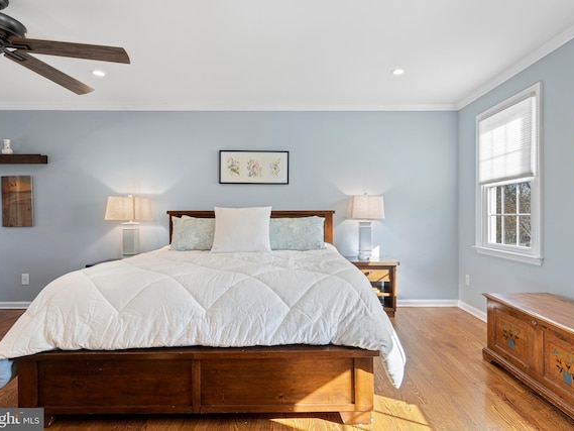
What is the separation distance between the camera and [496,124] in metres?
3.05

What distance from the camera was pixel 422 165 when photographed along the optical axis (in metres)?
3.80

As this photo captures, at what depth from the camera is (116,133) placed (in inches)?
152

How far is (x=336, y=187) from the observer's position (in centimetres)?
384

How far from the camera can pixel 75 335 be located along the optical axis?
1.67 meters

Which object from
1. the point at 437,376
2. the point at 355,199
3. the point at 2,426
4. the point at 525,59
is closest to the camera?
the point at 2,426

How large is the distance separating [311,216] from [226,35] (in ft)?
6.57

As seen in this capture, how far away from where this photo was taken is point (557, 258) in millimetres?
2353

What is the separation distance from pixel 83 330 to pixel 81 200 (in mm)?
2726

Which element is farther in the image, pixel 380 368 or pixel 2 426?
pixel 380 368

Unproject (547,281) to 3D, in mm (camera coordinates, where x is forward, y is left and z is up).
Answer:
(2450, -2061, -519)

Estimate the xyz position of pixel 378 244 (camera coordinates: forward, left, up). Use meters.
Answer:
(3.82, -1.12, -0.36)

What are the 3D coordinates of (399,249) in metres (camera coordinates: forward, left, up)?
(3.81, -1.37, -0.42)

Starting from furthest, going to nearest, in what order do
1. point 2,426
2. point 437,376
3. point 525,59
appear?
point 525,59 > point 437,376 > point 2,426

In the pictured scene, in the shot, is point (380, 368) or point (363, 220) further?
point (363, 220)

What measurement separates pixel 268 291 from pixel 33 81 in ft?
10.7

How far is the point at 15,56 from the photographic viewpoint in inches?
76.7

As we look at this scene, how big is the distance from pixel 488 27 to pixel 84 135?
13.8 feet

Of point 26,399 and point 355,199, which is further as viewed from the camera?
point 355,199

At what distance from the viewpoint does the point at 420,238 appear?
3805 mm

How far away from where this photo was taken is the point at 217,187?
3880mm

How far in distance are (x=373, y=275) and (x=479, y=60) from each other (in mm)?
2232

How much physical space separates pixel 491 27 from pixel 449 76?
2.64ft
